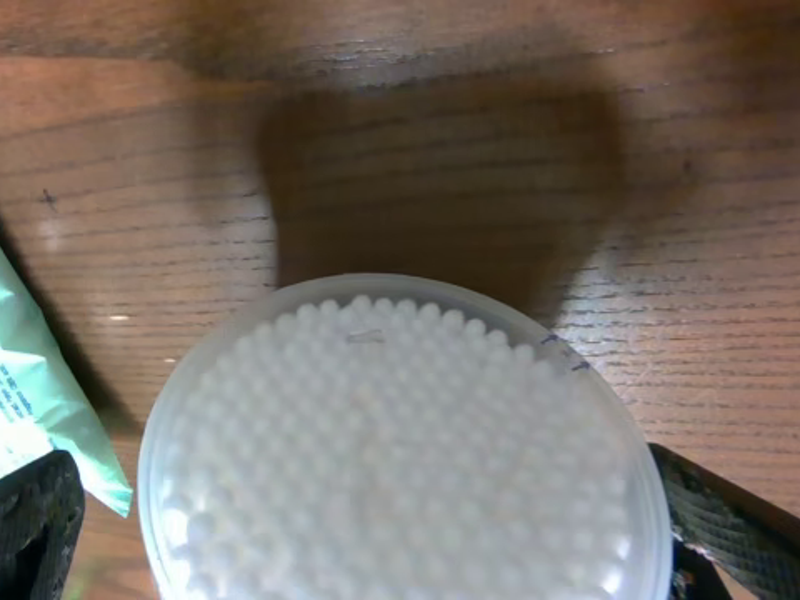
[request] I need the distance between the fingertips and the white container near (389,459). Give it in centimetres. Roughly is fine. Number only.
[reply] 2
